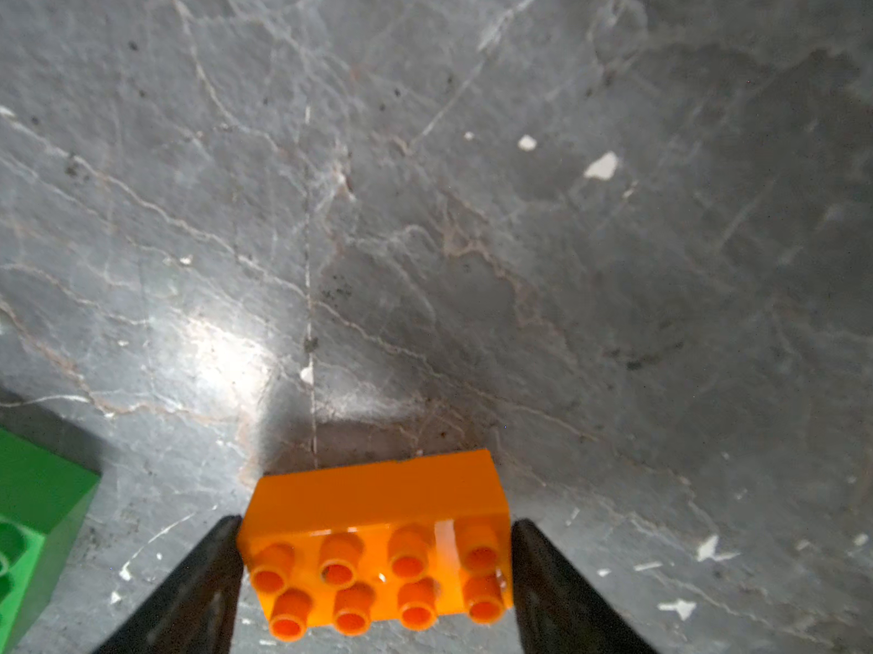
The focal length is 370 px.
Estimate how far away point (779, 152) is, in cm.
7.3
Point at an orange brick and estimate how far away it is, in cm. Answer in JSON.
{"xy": [373, 542], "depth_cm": 8.7}
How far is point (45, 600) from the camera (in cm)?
11.7
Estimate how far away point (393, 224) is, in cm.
7.9
